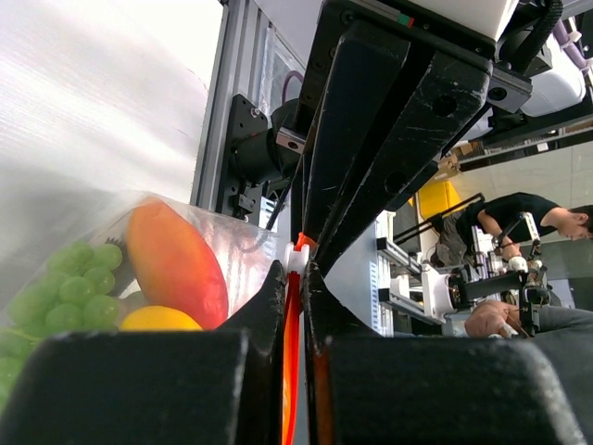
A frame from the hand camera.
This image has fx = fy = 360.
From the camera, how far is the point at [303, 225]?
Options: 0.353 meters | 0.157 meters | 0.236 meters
0.157 meters
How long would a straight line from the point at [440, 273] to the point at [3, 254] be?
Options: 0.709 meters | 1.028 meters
1.028 meters
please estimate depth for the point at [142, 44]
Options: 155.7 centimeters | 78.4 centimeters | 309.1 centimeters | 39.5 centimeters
39.5 centimeters
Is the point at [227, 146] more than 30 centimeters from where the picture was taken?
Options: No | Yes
Yes
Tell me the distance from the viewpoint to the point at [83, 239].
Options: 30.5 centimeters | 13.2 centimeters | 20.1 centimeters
30.5 centimeters
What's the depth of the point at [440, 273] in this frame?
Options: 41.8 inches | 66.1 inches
41.8 inches
